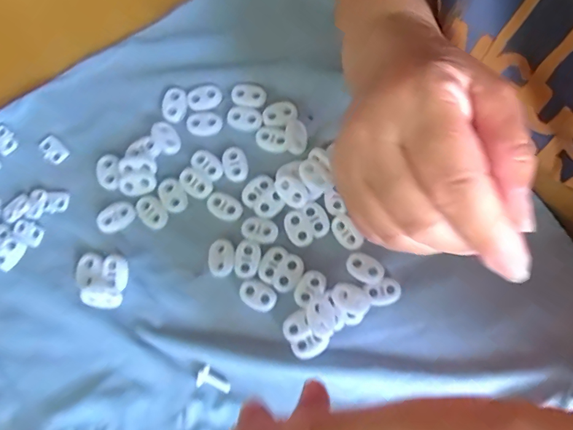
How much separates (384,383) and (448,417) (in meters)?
0.091

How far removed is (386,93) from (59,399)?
0.794 ft

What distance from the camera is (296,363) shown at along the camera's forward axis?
23.1 cm

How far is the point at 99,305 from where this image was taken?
245 millimetres

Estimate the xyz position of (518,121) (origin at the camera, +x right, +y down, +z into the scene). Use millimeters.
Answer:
(92, -37, 155)

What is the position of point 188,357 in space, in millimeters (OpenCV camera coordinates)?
(-56, 82, 238)

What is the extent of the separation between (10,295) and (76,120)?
4.56 inches

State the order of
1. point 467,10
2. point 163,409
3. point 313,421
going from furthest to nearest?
point 163,409 → point 467,10 → point 313,421

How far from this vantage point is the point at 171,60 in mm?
279

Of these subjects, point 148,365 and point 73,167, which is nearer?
point 148,365

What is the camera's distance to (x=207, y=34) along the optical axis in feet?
0.915

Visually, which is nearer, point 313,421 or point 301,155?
point 313,421

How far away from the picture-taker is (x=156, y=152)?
26.5 centimetres

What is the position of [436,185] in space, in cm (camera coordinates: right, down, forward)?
(5.4, -1.1, 14.4)

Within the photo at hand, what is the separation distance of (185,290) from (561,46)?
0.229 m

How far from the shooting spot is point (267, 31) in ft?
0.905

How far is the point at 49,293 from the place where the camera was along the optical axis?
0.251 meters

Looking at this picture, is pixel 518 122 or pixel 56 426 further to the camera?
pixel 56 426

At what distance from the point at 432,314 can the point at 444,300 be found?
0.011 m

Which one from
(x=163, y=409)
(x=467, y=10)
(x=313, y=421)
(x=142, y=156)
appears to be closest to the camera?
(x=313, y=421)

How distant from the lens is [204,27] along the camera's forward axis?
11.03 inches

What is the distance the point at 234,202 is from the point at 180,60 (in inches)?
4.20

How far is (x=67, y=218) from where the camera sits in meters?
0.262
